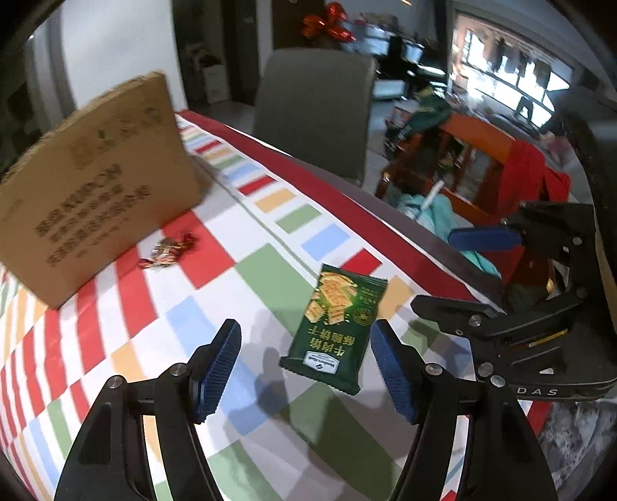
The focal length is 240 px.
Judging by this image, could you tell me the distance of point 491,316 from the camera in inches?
3.36

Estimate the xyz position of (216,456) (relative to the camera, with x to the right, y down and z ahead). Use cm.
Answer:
(-5.7, 12.5, 10.6)

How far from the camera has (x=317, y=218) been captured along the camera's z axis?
22.2 centimetres

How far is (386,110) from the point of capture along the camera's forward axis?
7.805 feet

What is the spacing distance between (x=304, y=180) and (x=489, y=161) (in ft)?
1.322

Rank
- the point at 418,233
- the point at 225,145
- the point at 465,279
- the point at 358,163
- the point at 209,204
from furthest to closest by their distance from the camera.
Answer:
the point at 358,163 > the point at 225,145 > the point at 209,204 > the point at 418,233 > the point at 465,279

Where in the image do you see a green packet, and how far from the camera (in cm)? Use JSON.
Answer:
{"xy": [334, 328], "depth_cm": 15.0}

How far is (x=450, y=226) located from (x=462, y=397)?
435 millimetres

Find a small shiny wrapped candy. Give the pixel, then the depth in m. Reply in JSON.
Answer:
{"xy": [168, 249], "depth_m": 0.183}

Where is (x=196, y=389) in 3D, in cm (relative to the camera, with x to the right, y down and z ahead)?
(-3.7, 4.3, 6.6)

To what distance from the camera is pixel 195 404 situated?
0.062 metres

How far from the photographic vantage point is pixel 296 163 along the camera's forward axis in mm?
278

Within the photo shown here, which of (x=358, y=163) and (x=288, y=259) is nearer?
(x=288, y=259)

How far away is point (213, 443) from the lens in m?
0.111

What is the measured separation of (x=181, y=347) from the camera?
0.489 ft

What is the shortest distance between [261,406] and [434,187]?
1.604 ft

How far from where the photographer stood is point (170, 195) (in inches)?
7.83

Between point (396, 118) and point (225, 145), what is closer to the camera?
point (225, 145)

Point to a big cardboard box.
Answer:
(96, 185)

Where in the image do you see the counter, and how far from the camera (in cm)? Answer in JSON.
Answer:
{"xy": [270, 266], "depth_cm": 19.1}
